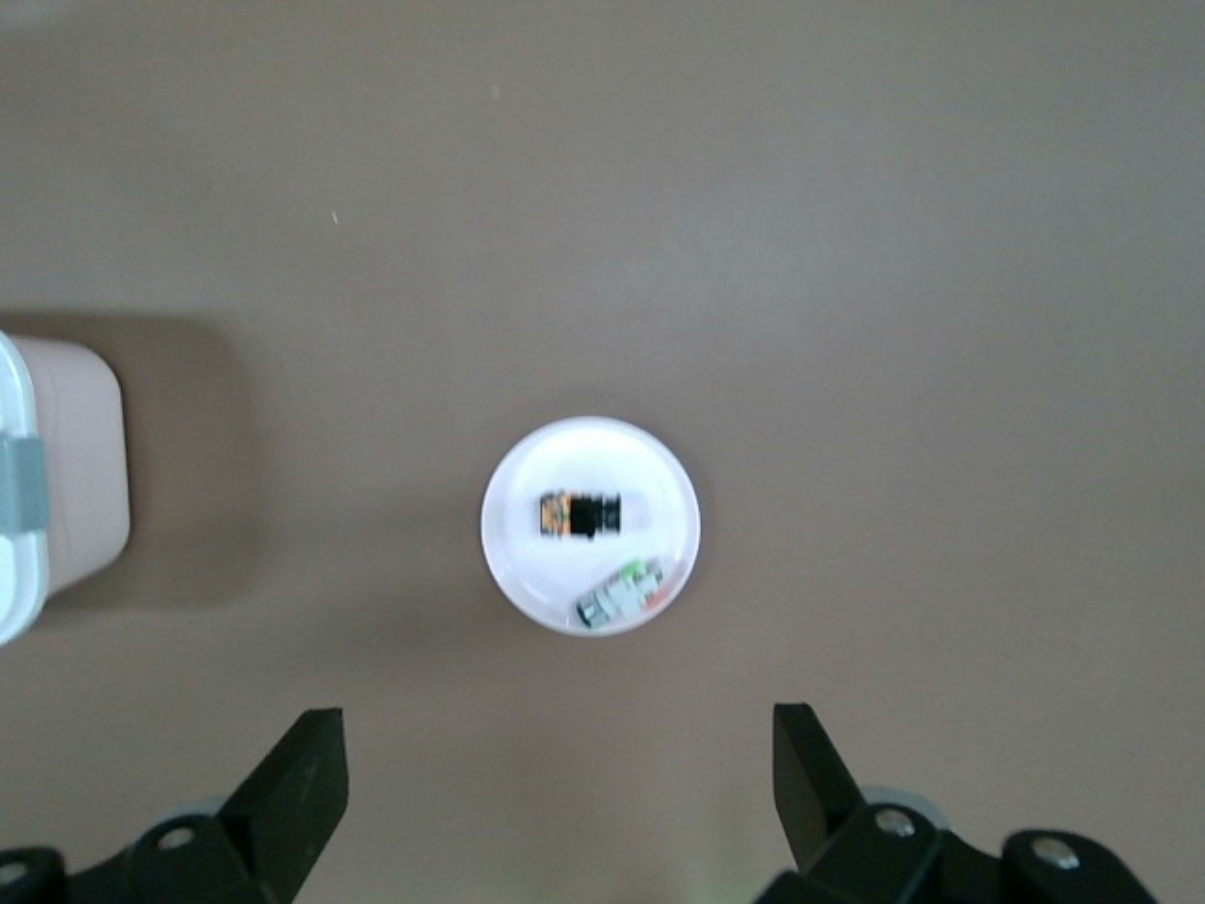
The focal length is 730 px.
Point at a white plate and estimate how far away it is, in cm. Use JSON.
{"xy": [518, 547], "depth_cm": 63.4}
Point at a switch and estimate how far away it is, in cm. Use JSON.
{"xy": [584, 511], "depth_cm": 62.0}
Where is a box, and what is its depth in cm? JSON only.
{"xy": [59, 481], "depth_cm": 51.6}
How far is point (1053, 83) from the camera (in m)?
0.58
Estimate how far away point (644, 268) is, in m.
0.60
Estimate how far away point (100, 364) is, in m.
0.60
